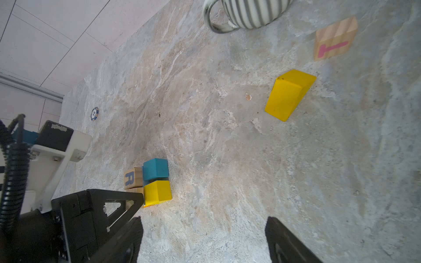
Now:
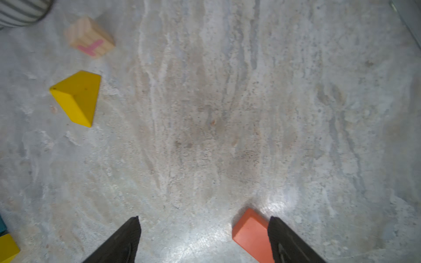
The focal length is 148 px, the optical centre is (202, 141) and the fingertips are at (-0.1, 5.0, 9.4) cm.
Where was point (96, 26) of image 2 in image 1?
[355, 27]
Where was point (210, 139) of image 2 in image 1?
out of view
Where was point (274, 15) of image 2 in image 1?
out of view
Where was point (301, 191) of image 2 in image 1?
out of view
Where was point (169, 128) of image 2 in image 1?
[409, 152]
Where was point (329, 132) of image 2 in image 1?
out of view
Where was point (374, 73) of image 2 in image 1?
out of view
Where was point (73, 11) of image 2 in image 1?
[303, 18]
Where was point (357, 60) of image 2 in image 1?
out of view
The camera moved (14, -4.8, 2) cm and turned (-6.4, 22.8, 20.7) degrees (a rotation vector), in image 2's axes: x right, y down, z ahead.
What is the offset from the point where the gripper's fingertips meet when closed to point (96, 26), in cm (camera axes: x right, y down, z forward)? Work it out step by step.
In image 1: (355, 27)
Lens distortion: small
Without the rotation = (355, 27) rotated by (6.4, -22.8, -20.7) degrees = (233, -4)
Shift in x = 233 - 96 = 137 px
Pixels from centre = 233 - 202 = 31 px
Depth = (focal length * move right - pixels from centre * move ahead) / shift = (148 * 14 - 31 * 2) / 137 = (2072 - 62) / 137 = 2010 / 137 = 14.7 cm
Right of the camera: about -10.5 cm
Down from the camera: about -10.8 cm
Offset = (right, down, depth) - fingertips = (-10.5, -10.8, 14.7) - (-0.1, 5.0, 9.4) = (-10.4, -15.8, 5.3) cm
Between the fingers? no
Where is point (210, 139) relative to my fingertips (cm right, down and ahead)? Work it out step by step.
In image 1: out of view, so can't triangulate
Depth: about 15.4 cm
Right of the camera = (x - centre x) * depth / focal length = (210 - 202) * 15.4 / 148 = 0.8 cm
Down from the camera = (y - centre y) * depth / focal length = (139 - 141) * 15.4 / 148 = -0.2 cm
Offset = (right, down, depth) - fingertips = (0.8, -0.2, 15.4) - (-0.1, 5.0, 9.4) = (0.9, -5.2, 6.0) cm
Between the fingers? no
